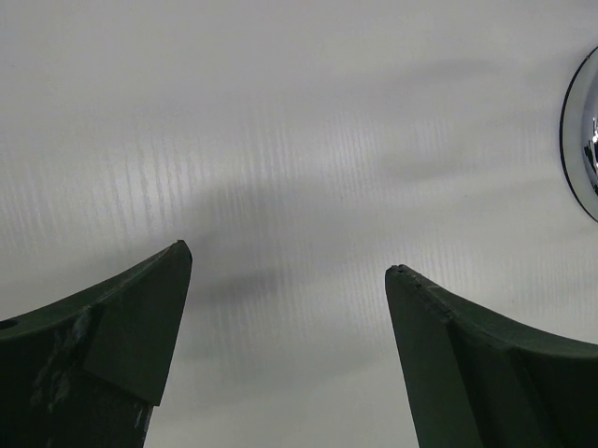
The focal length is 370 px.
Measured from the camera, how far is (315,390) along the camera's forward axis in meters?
0.222

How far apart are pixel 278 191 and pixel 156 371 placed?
4.68 inches

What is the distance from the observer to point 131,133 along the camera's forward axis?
18.9cm

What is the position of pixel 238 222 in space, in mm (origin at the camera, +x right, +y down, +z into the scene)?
(-35, -3, 205)

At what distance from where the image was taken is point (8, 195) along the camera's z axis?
178 mm

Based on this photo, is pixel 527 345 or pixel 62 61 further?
pixel 62 61

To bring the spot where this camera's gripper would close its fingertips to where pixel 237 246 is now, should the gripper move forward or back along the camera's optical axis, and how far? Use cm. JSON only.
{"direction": "forward", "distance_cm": 5.7}

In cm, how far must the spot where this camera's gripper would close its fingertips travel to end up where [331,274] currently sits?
7.5

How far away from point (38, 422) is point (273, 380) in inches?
6.39

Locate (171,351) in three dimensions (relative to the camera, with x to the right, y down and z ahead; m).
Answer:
(-0.047, 0.044, 0.130)

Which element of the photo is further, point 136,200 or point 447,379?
point 136,200

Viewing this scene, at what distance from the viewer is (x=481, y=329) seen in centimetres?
8.0

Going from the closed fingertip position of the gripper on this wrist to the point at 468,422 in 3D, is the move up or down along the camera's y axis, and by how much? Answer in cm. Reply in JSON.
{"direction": "down", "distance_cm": 2.3}

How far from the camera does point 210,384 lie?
0.679ft

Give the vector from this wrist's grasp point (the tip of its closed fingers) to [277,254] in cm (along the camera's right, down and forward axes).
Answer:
(-0.7, -0.4, 6.2)

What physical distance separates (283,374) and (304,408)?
1.02 inches

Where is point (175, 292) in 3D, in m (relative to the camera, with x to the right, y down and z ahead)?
(-0.047, 0.024, 0.135)

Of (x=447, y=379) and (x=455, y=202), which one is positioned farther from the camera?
(x=455, y=202)

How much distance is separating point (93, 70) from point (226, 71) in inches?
2.61

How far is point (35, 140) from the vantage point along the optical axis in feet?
0.589

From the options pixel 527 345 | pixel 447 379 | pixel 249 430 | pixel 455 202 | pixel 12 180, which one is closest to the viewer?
pixel 527 345

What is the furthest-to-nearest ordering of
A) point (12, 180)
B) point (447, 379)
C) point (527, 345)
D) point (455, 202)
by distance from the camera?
point (455, 202), point (12, 180), point (447, 379), point (527, 345)

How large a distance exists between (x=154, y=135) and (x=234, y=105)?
0.151 ft

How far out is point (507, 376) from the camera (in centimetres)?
6.3

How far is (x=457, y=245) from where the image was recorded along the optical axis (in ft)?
0.782

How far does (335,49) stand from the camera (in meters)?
0.211

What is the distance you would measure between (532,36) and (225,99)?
208 millimetres
